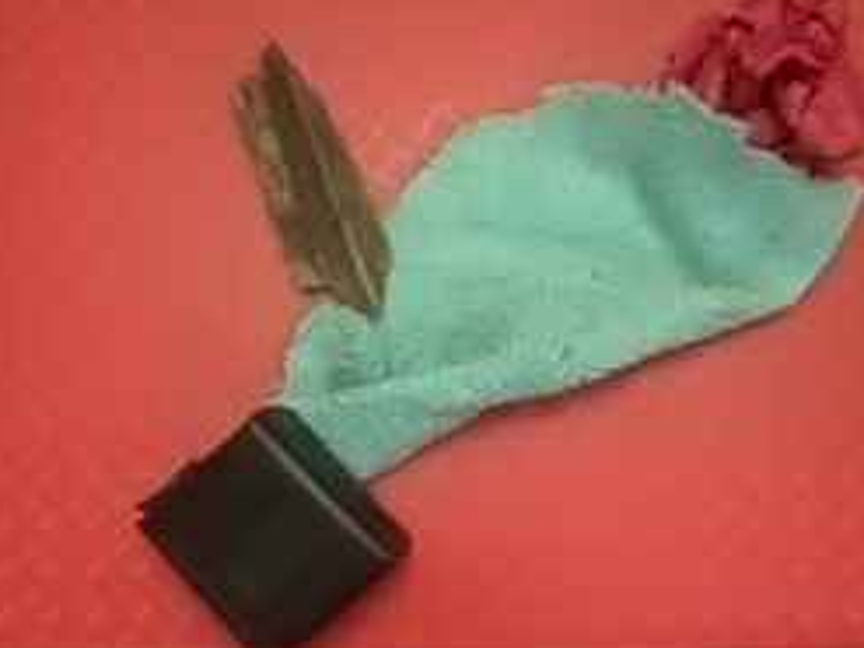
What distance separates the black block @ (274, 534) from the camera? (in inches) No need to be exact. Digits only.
10
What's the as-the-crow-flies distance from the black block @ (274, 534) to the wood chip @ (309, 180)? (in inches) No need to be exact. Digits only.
3
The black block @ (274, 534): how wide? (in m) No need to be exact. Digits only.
0.04
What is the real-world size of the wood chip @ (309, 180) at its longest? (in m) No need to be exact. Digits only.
0.07
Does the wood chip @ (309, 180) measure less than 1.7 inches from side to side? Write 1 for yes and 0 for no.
1
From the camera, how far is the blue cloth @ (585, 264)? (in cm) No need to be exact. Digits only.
28
